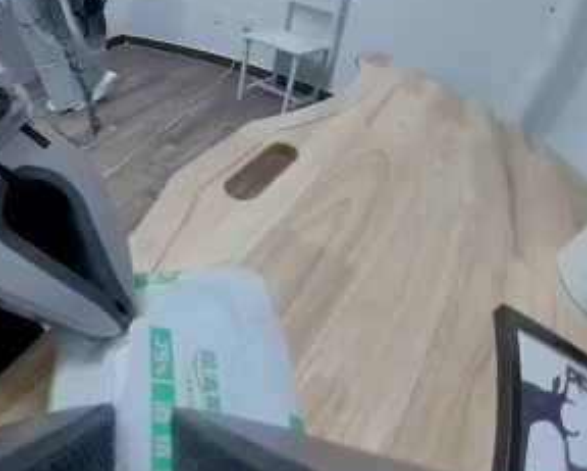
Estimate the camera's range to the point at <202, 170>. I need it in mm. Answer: 300 mm
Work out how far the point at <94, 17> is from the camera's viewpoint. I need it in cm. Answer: 136.0 cm
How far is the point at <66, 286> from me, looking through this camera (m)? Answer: 0.102 m
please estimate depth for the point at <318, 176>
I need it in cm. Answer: 34.2 cm
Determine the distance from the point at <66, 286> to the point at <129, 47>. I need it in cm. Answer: 315.6 cm
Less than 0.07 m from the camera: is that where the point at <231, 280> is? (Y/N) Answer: N
